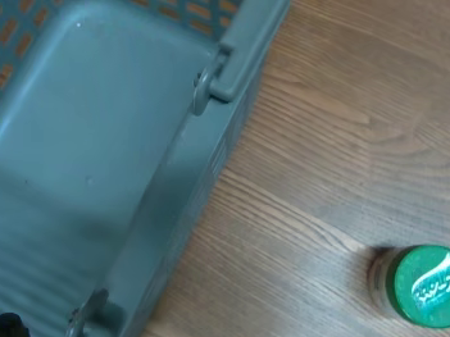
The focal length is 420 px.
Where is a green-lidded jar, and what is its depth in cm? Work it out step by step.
Position in the image: (421, 274)
Edge pixels: (423, 245), (423, 326)
Size in pixels = 326 - 245 = 81 px
True size ≈ 6.2 cm
Depth = focal length * true size / size in pixels = 420 * 6.2 / 81 = 32.1 cm
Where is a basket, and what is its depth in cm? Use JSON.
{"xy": [50, 76], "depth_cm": 44.3}
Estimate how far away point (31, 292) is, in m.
0.40
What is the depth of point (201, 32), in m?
0.43
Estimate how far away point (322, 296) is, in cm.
40.8
